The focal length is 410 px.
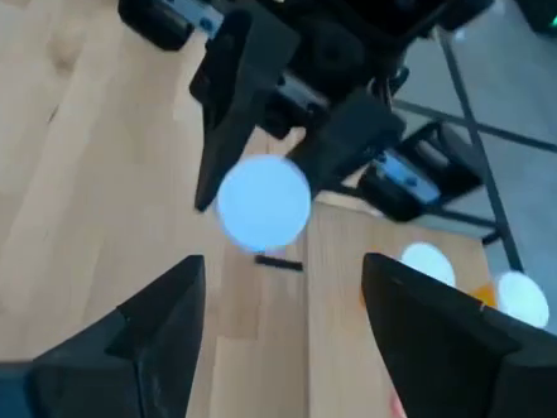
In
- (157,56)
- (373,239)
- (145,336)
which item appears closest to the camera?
(145,336)

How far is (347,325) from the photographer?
0.337 m

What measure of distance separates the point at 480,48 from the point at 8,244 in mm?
3090

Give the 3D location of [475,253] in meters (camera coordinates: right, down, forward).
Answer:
(0.197, 0.045, 0.427)

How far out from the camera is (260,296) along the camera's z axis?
1.566ft

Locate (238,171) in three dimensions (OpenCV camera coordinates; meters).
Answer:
(-0.012, -0.011, 0.114)

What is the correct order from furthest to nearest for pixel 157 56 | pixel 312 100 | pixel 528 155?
1. pixel 528 155
2. pixel 157 56
3. pixel 312 100

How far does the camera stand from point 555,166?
7.884 feet

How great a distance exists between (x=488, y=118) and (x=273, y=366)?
2407 mm

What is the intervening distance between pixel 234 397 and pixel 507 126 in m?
2.521

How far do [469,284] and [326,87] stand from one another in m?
0.301

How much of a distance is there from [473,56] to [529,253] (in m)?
1.408

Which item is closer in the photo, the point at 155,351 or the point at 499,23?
the point at 155,351

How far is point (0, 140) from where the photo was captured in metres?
0.447

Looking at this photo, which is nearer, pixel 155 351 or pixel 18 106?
pixel 155 351

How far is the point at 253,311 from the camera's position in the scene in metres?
0.465

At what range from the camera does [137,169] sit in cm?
49.7

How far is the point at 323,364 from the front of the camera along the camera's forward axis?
31.3cm

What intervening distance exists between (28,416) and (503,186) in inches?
94.11

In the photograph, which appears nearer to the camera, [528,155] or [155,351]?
[155,351]

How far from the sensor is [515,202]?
6.943 feet

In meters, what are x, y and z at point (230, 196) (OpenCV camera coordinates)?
(-0.014, -0.004, 0.113)

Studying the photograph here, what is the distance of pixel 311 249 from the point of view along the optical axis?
0.362 m
